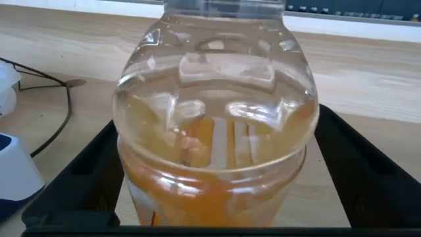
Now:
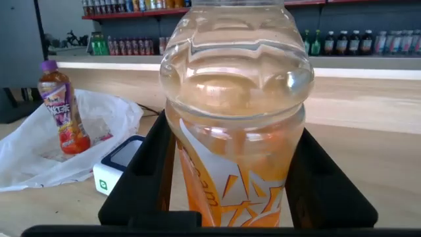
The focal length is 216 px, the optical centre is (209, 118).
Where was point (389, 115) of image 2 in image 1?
[372, 95]
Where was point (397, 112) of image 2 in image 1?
[383, 91]
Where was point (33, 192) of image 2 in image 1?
out of view
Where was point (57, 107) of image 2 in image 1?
out of view
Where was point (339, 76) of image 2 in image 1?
[320, 37]
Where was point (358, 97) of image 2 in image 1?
[339, 69]
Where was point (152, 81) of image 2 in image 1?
[53, 34]
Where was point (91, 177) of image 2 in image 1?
out of view
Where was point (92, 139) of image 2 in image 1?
out of view
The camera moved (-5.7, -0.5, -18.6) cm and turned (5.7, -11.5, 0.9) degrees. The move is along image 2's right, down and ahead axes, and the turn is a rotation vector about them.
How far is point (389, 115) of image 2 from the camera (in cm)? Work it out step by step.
Match in image 1: (372, 95)
Lens distortion: small
Without the rotation = (372, 95) rotated by (-5.7, 11.5, -0.9) degrees = (451, 111)
Parallax in x = 451 - 389 = 62 px
Pixels from centre = 451 - 209 = 242 px
Depth = (focal length · move right - pixels from centre · move ahead) / parallax = (216 · (-5.7) - 242 · (-18.6)) / 62 = (-1231.2 - (-4501.2)) / 62 = 3270 / 62 = 52.7 cm
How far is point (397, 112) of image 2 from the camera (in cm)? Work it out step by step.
Match in image 1: (383, 91)
Lens distortion: small
Without the rotation = (383, 91) rotated by (-5.7, 11.5, -0.9) degrees = (467, 106)
Parallax in x = 467 - 397 = 70 px
Pixels from centre = 467 - 209 = 258 px
Depth = (focal length · move right - pixels from centre · move ahead) / parallax = (216 · (-5.7) - 258 · (-18.6)) / 70 = (-1231.2 - (-4798.8)) / 70 = 3567.6 / 70 = 51.0 cm
